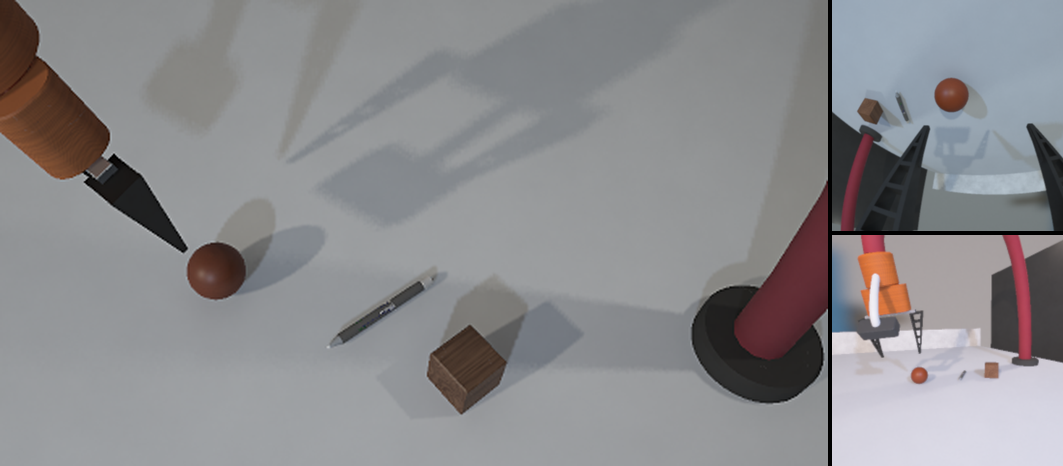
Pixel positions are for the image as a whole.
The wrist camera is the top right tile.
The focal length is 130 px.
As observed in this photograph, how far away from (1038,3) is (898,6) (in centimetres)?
13.6

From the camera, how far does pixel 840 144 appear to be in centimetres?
49.3

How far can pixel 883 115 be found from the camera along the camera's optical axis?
0.304 meters

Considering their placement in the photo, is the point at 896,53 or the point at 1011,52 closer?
the point at 1011,52

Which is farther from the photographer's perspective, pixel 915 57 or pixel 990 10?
pixel 915 57

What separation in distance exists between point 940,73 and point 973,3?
95mm

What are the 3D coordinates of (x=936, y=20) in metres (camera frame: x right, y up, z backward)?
(-0.014, 0.092, -0.109)

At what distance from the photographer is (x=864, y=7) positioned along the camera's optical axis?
0.100 metres

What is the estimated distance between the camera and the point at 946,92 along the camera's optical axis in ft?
0.472

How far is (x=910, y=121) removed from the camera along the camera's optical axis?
0.295 metres

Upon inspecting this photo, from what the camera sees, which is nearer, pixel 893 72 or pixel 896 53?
pixel 896 53

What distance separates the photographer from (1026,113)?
0.647 ft

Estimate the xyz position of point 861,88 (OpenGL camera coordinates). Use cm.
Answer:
(-17.7, 5.0, -23.0)

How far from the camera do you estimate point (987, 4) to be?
0.278 feet

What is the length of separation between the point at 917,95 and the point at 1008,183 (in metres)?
0.684

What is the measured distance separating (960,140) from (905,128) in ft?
0.461

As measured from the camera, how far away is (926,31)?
0.395 feet
